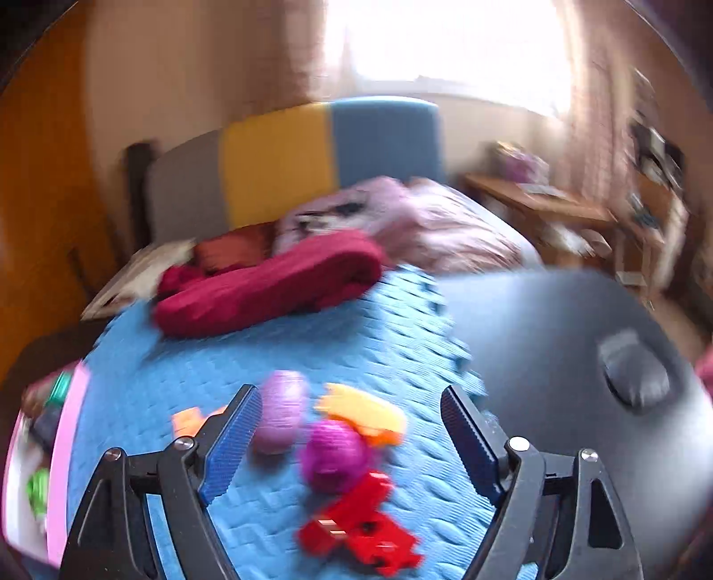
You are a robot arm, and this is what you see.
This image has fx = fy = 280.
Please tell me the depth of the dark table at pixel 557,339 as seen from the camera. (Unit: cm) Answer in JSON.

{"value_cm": 27}

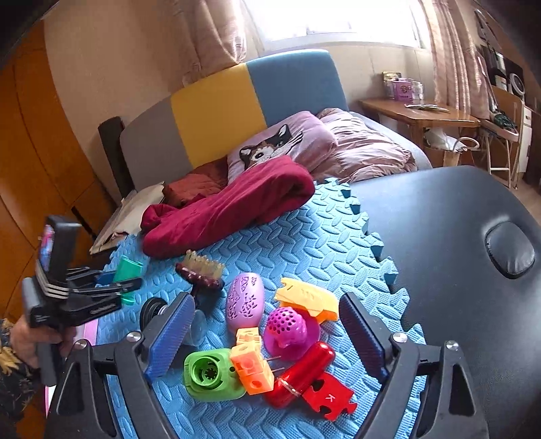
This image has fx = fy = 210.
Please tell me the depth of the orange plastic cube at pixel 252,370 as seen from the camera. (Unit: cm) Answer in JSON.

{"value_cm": 13}

